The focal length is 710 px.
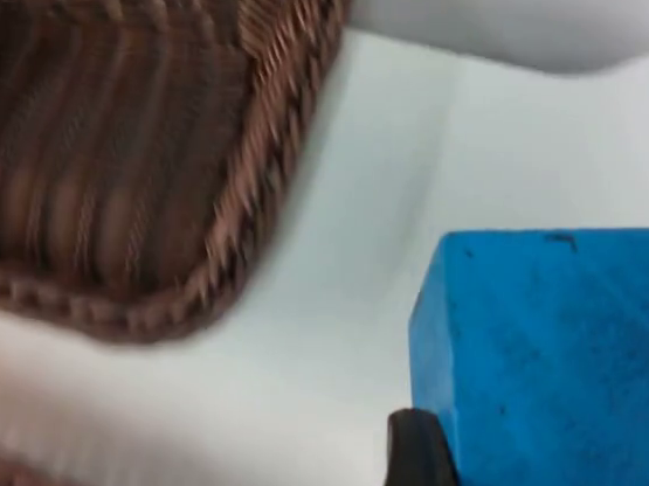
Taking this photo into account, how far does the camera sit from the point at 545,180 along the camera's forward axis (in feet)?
1.057

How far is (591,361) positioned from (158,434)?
22.9 centimetres

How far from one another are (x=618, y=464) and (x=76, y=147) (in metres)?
0.277

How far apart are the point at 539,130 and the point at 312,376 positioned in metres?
0.153

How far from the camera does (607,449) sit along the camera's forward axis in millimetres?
95

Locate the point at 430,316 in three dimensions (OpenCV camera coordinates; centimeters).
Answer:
(1.8, 1.2, 12.0)

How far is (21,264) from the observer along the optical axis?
29.8 centimetres

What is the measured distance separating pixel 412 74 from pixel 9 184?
0.190 m

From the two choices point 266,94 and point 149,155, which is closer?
point 266,94

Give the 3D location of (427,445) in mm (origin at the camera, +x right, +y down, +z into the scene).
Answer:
(15, 29, 100)

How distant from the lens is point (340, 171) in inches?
12.96

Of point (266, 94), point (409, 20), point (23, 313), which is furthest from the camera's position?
point (409, 20)

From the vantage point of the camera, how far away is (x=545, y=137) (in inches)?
12.97

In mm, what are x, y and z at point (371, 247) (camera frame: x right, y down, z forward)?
(21, 2, 316)

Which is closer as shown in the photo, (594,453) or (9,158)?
(594,453)

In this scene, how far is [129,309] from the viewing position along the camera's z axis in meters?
0.241

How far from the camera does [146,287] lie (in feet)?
0.968

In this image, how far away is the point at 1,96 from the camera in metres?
0.330

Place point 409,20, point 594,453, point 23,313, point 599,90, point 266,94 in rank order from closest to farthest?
point 594,453 → point 23,313 → point 266,94 → point 599,90 → point 409,20

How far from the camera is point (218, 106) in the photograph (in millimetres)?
321

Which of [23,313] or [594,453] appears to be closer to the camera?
[594,453]

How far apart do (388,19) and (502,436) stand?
1.009 feet

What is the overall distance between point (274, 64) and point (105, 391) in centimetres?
15.3
